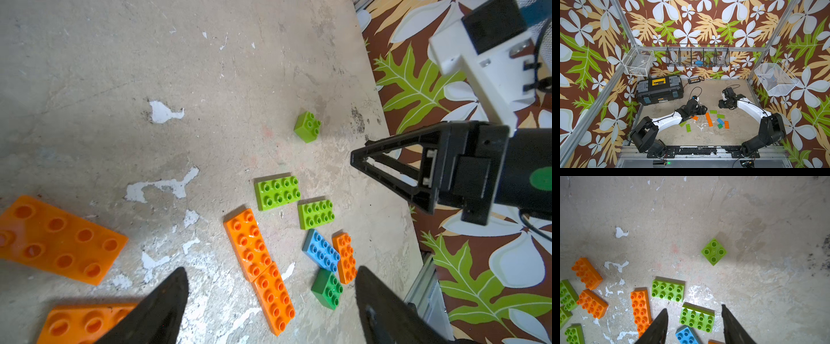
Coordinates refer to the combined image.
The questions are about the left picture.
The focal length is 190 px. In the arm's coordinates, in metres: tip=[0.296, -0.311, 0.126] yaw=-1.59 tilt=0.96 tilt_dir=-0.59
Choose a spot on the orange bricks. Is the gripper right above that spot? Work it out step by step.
Orange bricks: at (269, 273)
Spot straight below the gripper: (199, 256)
Gap right in the picture ≈ 0.075 m
Gap up in the picture ≈ -0.020 m
Picture right, in the arm's axes = (cos(yaw), sin(yaw)) = (cos(-1.59), sin(-1.59)) = (-0.019, -1.000)
Picture up, in the arm's axes = (-sin(yaw), cos(yaw)) = (1.000, -0.019)
Move = gap right × picture right + gap up × picture up = 0.075 × (-0.019, -1.000) + (-0.020) × (1.000, -0.019) = (-0.021, -0.075) m
Goal = tip + move = (0.296, -0.311) + (-0.021, -0.075) = (0.275, -0.386) m
Distance to move = √((-0.021)² + (-0.075)²) = 0.078 m
Lined up (within 0.02 m)? 0.078 ≥ 0.02, so no
